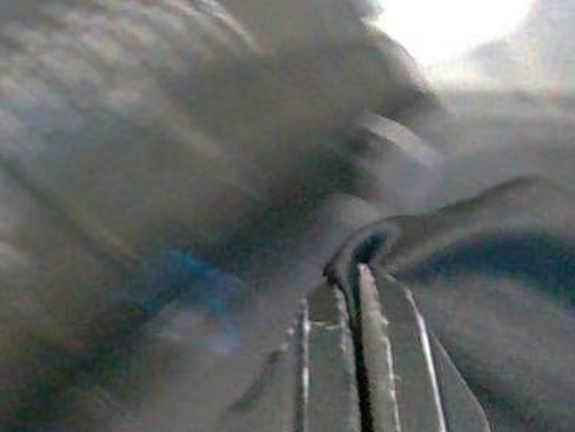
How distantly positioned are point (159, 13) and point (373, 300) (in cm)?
29.4

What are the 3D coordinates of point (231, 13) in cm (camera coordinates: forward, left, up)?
(35.2, 3.4, 12.3)

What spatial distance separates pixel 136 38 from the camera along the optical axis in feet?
1.10

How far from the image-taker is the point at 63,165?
0.33 meters

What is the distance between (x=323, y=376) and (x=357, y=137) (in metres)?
0.32

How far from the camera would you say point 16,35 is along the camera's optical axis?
314 mm

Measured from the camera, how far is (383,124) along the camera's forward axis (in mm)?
395

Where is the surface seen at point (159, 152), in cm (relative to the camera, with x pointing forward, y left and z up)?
(35.0, 7.7, 3.8)

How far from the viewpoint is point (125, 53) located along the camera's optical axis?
33.5 cm

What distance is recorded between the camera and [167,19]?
0.34m

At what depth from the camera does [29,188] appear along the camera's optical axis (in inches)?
12.88

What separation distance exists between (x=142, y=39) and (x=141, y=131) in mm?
53

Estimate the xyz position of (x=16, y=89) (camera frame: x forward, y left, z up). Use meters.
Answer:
(0.318, 0.150, 0.070)

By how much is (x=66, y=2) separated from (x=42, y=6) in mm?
13

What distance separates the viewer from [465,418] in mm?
74

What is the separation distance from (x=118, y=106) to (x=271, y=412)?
0.29 m

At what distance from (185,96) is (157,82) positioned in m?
0.02

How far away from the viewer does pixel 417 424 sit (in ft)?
0.23
